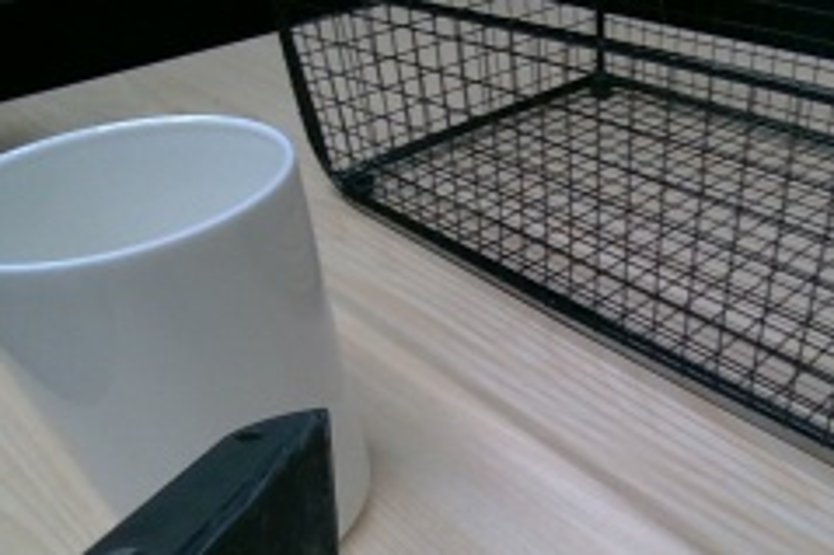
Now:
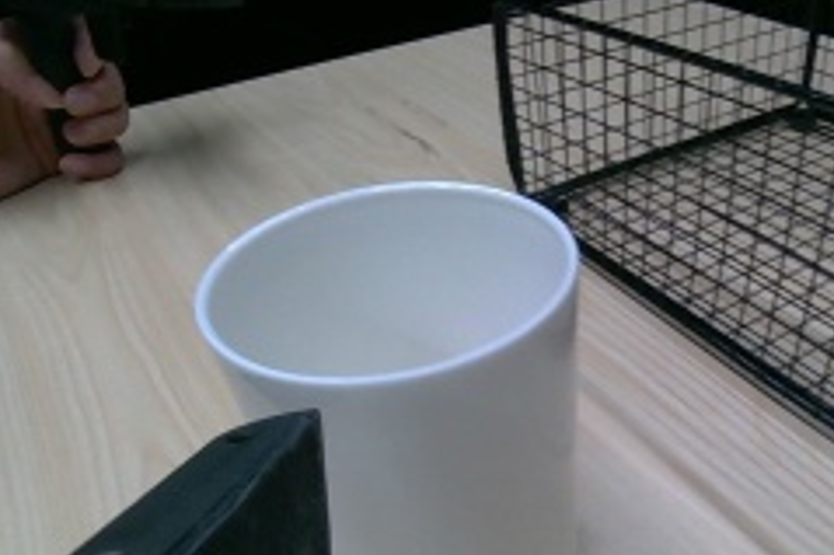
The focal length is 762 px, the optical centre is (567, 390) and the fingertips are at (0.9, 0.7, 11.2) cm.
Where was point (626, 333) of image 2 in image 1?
[429, 283]
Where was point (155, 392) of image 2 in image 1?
out of view
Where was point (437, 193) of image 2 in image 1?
[170, 128]
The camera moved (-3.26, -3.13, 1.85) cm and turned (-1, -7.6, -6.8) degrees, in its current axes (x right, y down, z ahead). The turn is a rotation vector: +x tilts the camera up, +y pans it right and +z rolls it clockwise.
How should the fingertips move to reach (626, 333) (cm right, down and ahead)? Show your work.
Same point in image 1: (429, 283)
Lens distortion: small
Corrected for the turn = (429, 283) rotated by (1, 7.6, 6.8) degrees = (545, 262)
Shift in x = 545 − 626 = -81 px
Pixels from centre = 545 − 567 = -22 px
Depth = (focal length × move right − pixels from centre × move ahead) / shift = (762 × (-3.26) − (-22) × 1.85) / (-81) = (-2484.12 − (-40.7)) / (-81) = -2443.42 / (-81) = 30.2 cm
Right of the camera = (x − centre x) × depth / focal length = (626 − 567) × 30.2 / 762 = 2.3 cm
Down from the camera = (y − centre y) × depth / focal length = (333 − 390) × 30.2 / 762 = -2.3 cm
Offset = (right, down, depth) − fingertips = (2.3, -2.3, 30.2) − (0.9, 0.7, 11.2) = (1.4, -3.0, 19.0) cm
Between the fingers? no
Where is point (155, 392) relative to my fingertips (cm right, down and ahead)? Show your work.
Same point in image 1: out of view, so can't triangulate
Depth by eye ≈ 28.2 cm
Right of the camera ≈ -15.4 cm
Down from the camera ≈ 0.1 cm
Offset = (right, down, depth) − fingertips = (-15.4, 0.1, 28.2) − (0.9, 0.7, 11.2) = (-16.3, -0.6, 17.0) cm
Between the fingers? no
